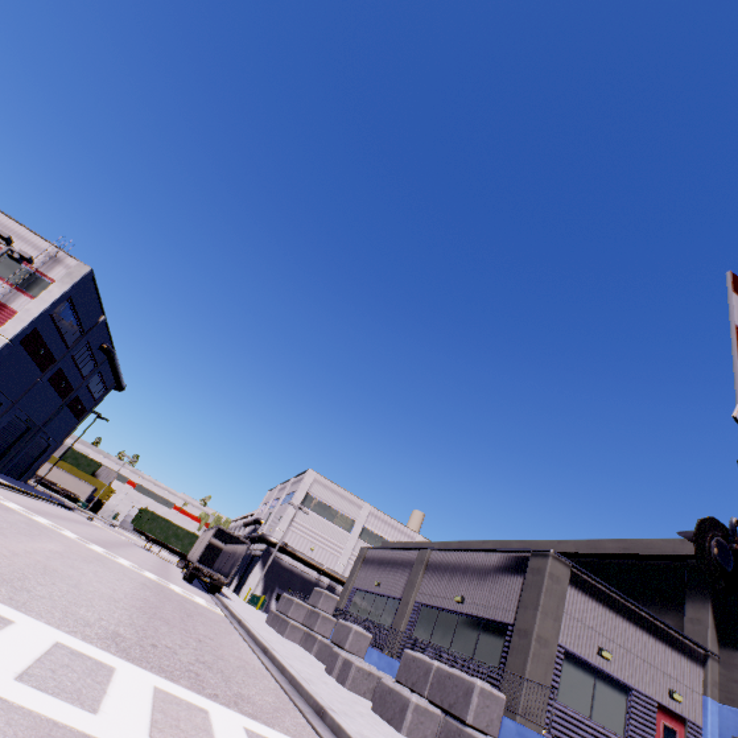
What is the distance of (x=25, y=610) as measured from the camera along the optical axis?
6058 millimetres

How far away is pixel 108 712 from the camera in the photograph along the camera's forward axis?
169 inches

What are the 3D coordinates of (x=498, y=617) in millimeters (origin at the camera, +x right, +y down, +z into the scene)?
(4631, 8918, 14858)

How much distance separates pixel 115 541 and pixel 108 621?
29999mm

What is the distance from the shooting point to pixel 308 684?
10.3m

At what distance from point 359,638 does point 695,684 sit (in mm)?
12530

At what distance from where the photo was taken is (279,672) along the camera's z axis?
37.8 ft

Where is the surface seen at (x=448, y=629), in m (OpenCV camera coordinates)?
(3.23, 10.63, 16.92)

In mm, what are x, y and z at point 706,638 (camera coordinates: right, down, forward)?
(12969, 10377, 15856)

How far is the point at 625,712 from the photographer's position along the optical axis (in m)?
13.6

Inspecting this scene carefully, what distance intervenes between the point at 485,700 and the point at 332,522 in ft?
132

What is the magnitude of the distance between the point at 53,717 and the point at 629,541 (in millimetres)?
23442

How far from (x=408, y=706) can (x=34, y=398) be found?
40041 millimetres

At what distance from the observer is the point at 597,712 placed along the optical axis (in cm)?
1320

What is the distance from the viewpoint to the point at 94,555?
1698 cm

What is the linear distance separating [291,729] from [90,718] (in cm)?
437

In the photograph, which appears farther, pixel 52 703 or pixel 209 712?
pixel 209 712

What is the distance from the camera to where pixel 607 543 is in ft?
69.9

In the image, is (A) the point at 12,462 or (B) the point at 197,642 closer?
(B) the point at 197,642

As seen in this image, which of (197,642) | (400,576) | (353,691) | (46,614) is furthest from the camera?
(400,576)

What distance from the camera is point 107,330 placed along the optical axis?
4169cm

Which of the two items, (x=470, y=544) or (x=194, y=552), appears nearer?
(x=470, y=544)

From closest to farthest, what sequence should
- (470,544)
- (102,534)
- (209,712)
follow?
1. (209,712)
2. (470,544)
3. (102,534)
